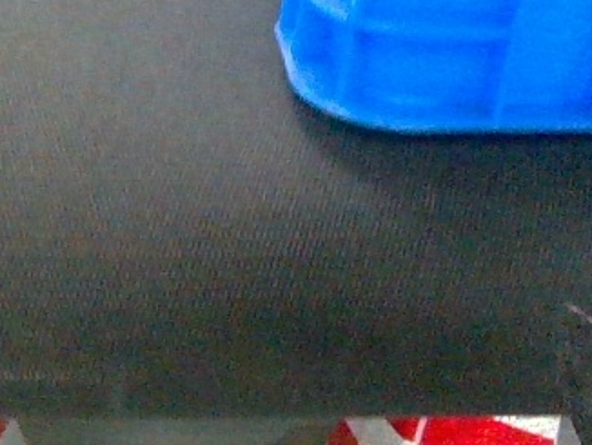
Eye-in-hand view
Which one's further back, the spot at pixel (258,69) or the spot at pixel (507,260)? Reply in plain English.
Of the spot at pixel (258,69) and the spot at pixel (507,260), the one with the larger depth is the spot at pixel (258,69).
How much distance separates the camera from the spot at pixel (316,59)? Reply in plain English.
The distance between the lens and the spot at pixel (316,59) is 22.1 cm.
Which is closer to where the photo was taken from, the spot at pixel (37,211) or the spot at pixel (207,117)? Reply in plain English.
Comparing the spot at pixel (37,211) with the spot at pixel (207,117), the nearer to the camera is the spot at pixel (37,211).
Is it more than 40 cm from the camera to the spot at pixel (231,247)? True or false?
false
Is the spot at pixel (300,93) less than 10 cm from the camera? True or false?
false
